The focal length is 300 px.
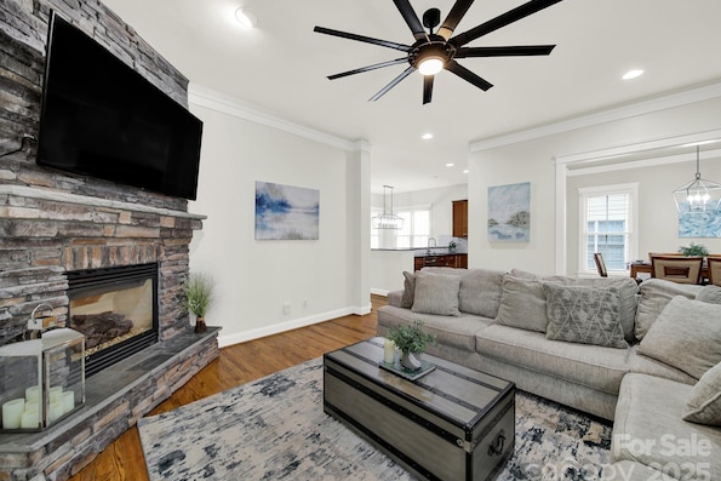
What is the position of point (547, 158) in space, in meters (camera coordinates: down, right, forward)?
(-1.11, 2.51, 4.18)

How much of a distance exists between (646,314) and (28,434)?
3797 millimetres

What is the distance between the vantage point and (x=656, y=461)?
1.13 m

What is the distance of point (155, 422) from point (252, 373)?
33.7 inches

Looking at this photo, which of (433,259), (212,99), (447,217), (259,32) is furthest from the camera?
(447,217)

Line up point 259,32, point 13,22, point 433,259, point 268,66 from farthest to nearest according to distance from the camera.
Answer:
point 433,259, point 268,66, point 259,32, point 13,22

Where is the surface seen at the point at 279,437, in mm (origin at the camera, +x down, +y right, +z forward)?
(1240, -513, 1849)

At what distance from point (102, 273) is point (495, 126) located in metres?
4.66

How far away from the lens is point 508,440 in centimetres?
164

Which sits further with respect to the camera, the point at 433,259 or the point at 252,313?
the point at 433,259

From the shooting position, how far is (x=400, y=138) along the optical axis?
4744 mm

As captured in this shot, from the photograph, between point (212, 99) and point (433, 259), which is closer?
point (212, 99)

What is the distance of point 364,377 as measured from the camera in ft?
5.87

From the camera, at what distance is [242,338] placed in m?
3.51

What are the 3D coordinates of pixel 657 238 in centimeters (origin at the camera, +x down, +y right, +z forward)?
(-3, 518, 545)

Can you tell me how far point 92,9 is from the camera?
200 centimetres

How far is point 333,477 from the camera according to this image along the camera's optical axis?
1542mm

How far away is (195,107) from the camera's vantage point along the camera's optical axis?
10.3 feet

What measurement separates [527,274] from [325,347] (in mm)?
2253

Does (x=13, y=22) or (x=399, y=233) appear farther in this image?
(x=399, y=233)

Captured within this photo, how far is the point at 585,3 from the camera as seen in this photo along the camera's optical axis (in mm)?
2065

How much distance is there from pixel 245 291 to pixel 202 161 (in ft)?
5.02

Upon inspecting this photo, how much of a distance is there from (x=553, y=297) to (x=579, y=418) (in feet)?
2.78
